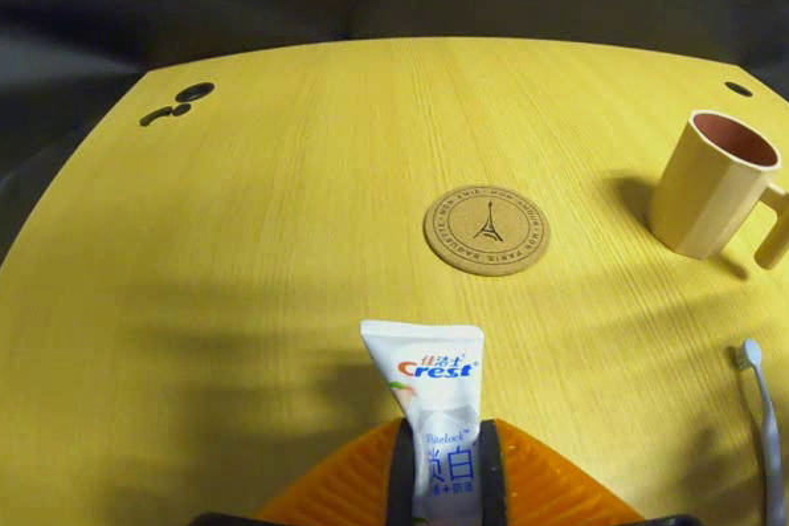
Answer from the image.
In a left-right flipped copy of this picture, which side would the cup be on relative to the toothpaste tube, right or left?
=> left
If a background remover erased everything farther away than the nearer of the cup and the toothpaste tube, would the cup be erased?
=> yes
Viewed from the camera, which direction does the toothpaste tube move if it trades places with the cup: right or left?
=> right
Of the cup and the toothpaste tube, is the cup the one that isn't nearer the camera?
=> yes
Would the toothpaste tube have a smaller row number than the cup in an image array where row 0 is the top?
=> no
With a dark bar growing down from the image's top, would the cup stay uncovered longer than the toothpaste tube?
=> no
